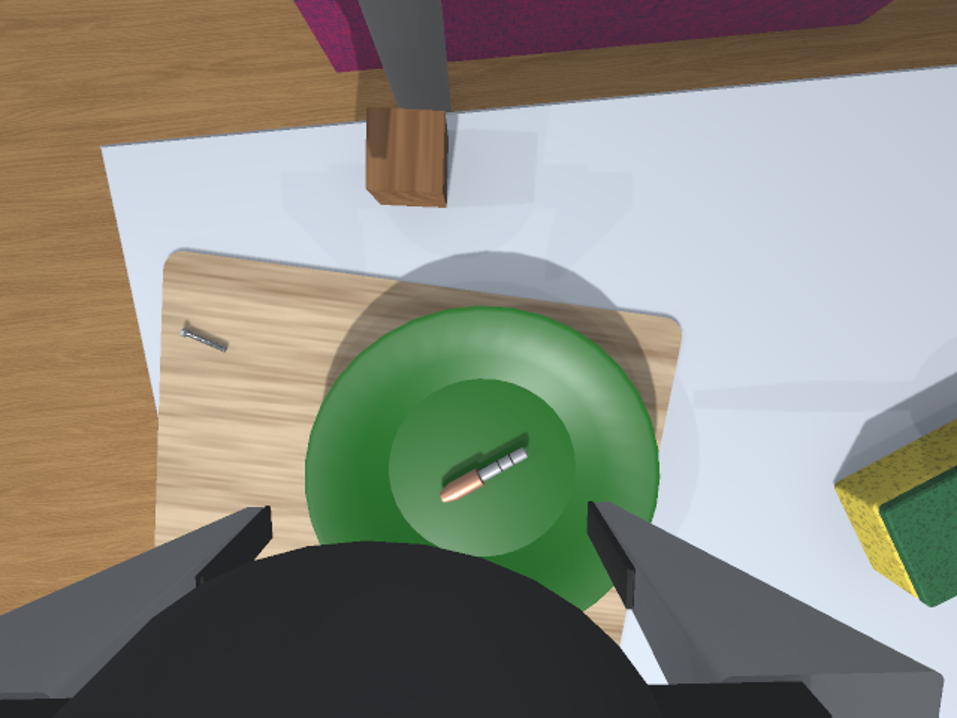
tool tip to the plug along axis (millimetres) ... 120
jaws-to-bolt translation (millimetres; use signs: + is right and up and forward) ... (-142, 41, 128)
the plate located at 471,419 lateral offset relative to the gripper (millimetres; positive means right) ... 12
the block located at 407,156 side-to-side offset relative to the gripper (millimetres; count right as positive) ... -17
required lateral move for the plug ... right
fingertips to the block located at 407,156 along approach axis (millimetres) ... 97
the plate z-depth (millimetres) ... 247
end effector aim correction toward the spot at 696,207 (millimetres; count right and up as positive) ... (135, 110)
